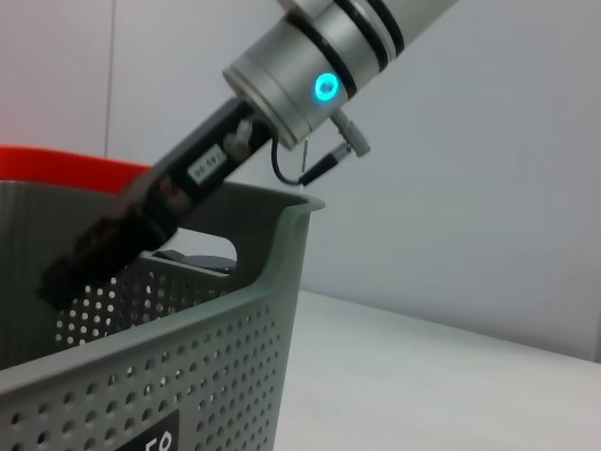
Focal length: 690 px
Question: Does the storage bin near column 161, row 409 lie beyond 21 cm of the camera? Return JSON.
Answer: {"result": true}

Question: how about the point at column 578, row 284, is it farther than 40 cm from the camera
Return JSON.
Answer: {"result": true}

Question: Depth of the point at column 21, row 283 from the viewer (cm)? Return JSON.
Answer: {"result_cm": 49.9}

